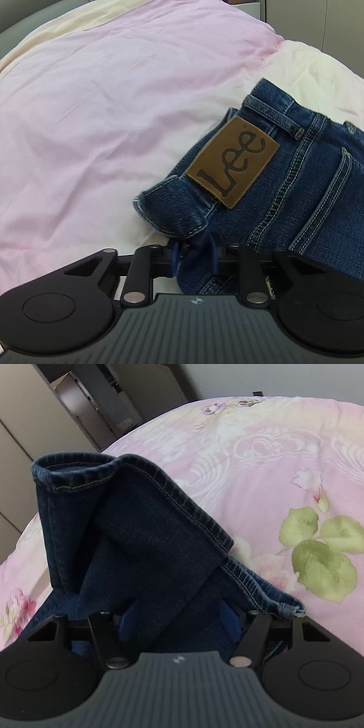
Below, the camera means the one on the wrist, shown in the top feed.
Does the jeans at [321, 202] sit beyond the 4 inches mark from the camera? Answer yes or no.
Yes
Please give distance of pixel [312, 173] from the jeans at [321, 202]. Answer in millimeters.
27
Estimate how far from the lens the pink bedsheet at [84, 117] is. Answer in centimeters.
23
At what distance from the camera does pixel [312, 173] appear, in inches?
6
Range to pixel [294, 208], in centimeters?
15
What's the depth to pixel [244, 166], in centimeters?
17
